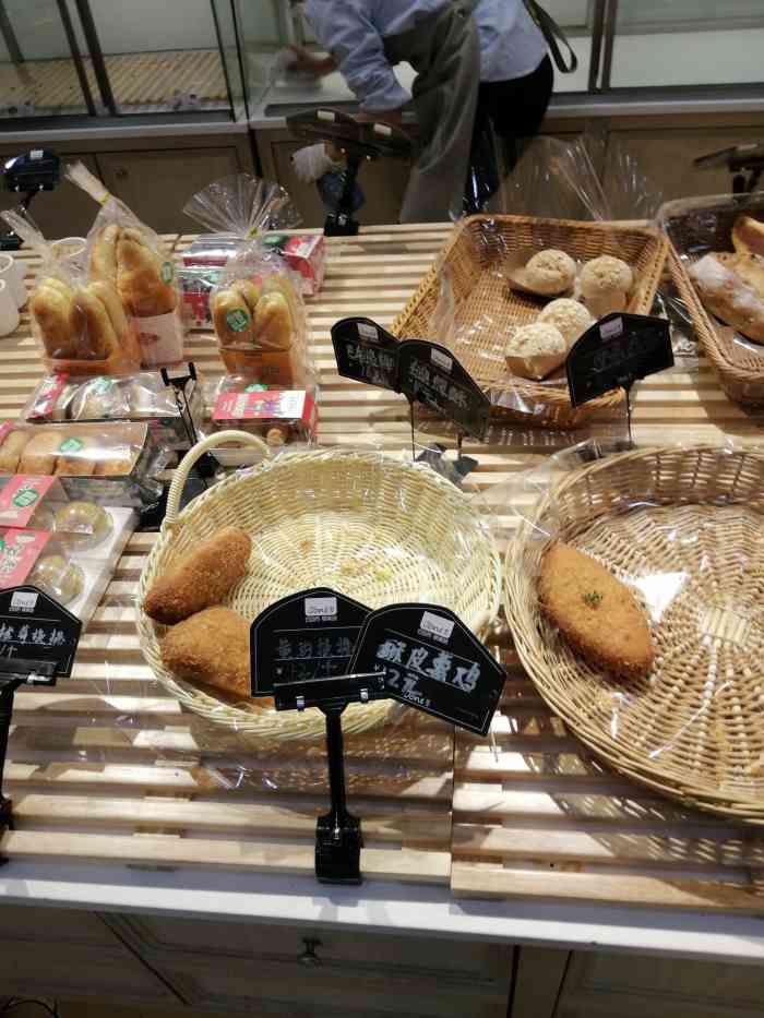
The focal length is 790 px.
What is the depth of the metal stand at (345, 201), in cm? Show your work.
Opposite edges: (347, 154), (344, 236)
Real size ≈ 14.3 cm
Apparent size = √((347 − 344)² + (236 − 154)²) = 82 px
Depth = focal length × real size ÷ apparent size = 790 × 14.3 ÷ 82 = 137.8 cm
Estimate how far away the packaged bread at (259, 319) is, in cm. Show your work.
Opposite edges: (261, 250), (261, 384)
Real size ≈ 18.4 cm
Apparent size = 384 − 250 = 134 px
Depth = focal length × real size ÷ apparent size = 790 × 18.4 ÷ 134 = 108.5 cm
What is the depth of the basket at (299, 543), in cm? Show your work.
Opposite edges: (138, 587), (501, 587)
Real size ≈ 35.1 cm
Apparent size = 501 − 138 = 363 px
Depth = focal length × real size ÷ apparent size = 790 × 35.1 ÷ 363 = 76.4 cm
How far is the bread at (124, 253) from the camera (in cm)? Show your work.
Opposite edges: (69, 163), (184, 359)
Real size ≈ 31.7 cm
Apparent size = √((184 − 69)² + (359 − 163)²) = 227 px
Depth = focal length × real size ÷ apparent size = 790 × 31.7 ÷ 227 = 110.3 cm
